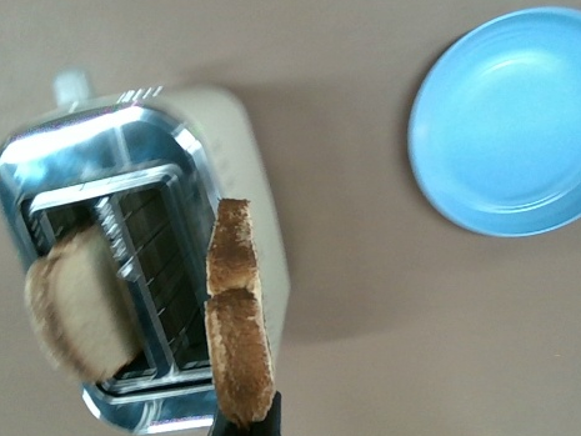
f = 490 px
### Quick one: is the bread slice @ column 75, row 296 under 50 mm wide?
No.

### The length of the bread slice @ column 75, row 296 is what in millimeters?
Roughly 97 mm at its longest.

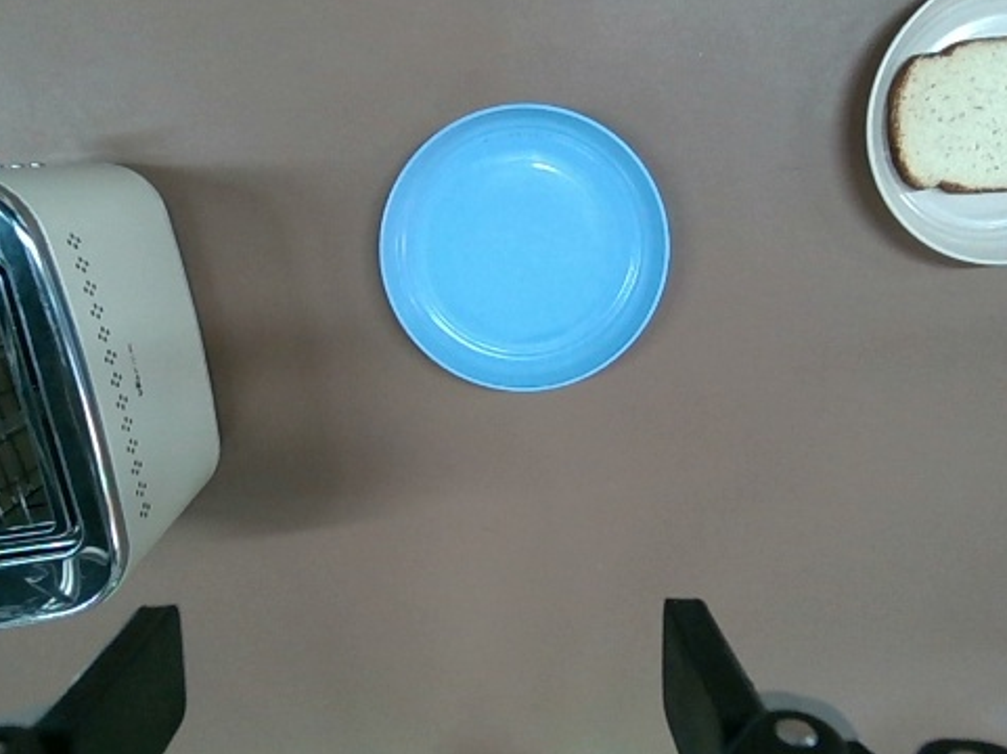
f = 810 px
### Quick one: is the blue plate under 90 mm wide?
No.

